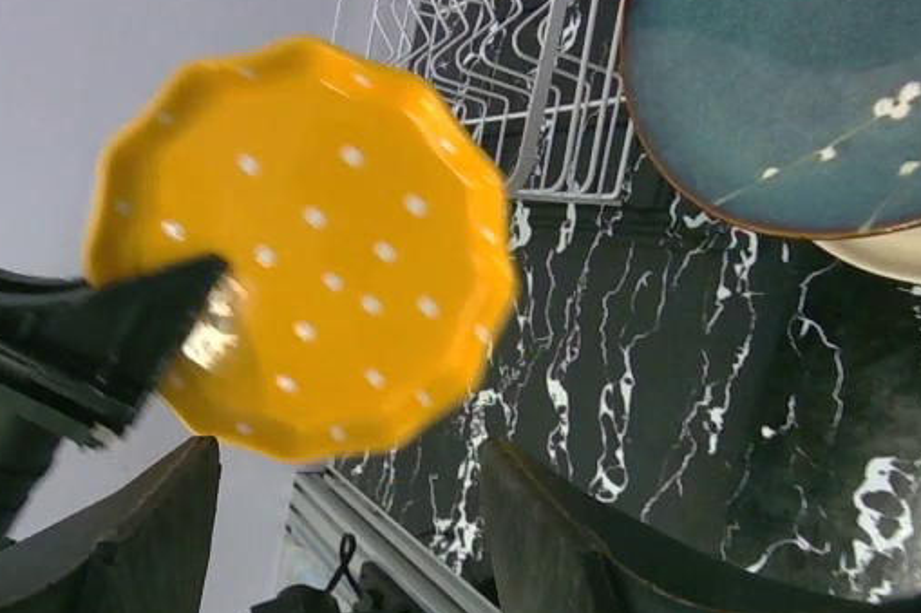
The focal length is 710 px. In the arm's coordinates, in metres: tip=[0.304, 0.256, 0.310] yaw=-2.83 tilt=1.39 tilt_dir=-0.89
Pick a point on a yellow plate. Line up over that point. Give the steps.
Yellow plate: at (303, 160)
Where the gripper would land: right of the picture
Error right in the picture ~ -0.119 m
Error up in the picture ~ 0.146 m
Picture right, in the arm's axes = (cos(yaw), sin(yaw)) = (cos(-2.83), sin(-2.83)) = (-0.952, -0.307)
Picture up, in the arm's axes = (-sin(yaw), cos(yaw)) = (0.307, -0.952)
Move = error right * picture right + error up * picture up = -0.119 * (-0.952, -0.307) + 0.146 * (0.307, -0.952) = (0.158, -0.102) m
New position = tip + move = (0.304, 0.256) + (0.158, -0.102) = (0.462, 0.154) m
Length of the move = sqrt(0.158**2 + (-0.102)**2) = 0.188 m
Lined up already (within 0.02 m)? 0.188 >= 0.02, so no
